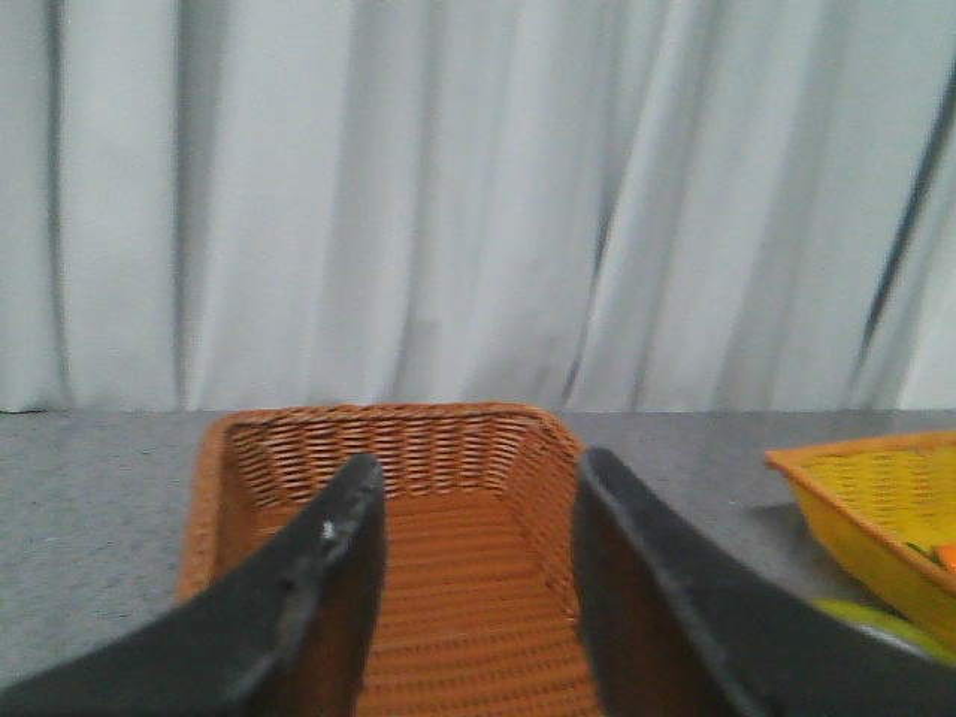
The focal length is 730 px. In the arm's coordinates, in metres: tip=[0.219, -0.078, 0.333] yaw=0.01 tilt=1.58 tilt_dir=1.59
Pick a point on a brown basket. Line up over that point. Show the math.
Brown basket: at (475, 634)
Going straight down, the gripper lands: below the picture
Gap right in the picture: about 0.038 m
Gap up in the picture: about 0.223 m
Picture right, in the arm's axes = (cos(yaw), sin(yaw)) = (cos(0.01), sin(0.01)) = (1.000, 0.010)
Picture up, in the arm's axes = (-sin(yaw), cos(yaw)) = (-0.010, 1.000)
Move = gap right * picture right + gap up * picture up = 0.038 * (1.000, 0.010) + 0.223 * (-0.010, 1.000) = (0.036, 0.223) m
New position = tip + move = (0.219, -0.078) + (0.036, 0.223) = (0.255, 0.145) m
Distance to move = sqrt(0.036^2 + 0.223^2) = 0.226 m
Already lined up (within 0.02 m)? 0.226 >= 0.02, so no
